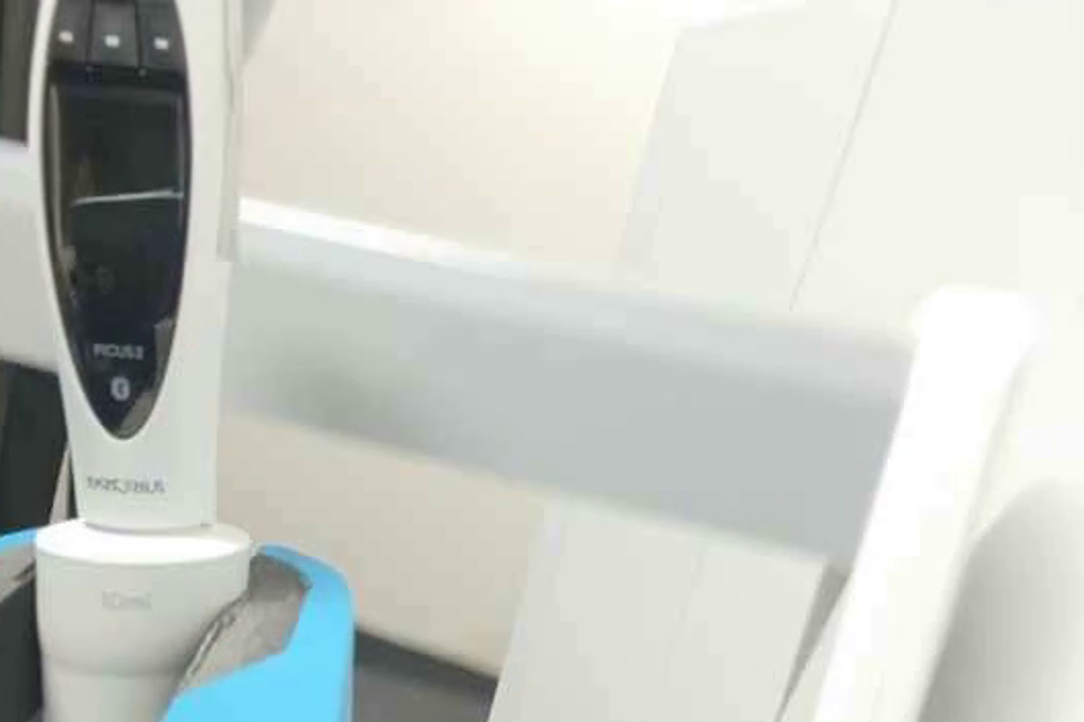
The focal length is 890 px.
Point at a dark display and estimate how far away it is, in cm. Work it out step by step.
Pixel: (117, 131)
Edge pixels: (116, 78), (116, 432)
Span in the image = 432 - 78 = 354 px
Actual span ≈ 4.0 cm
Depth = focal length × actual span / span in the image = 890 × 4.0 / 354 = 10.1 cm
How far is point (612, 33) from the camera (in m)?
0.902
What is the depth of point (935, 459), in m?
0.189
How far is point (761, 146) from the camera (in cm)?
34.4
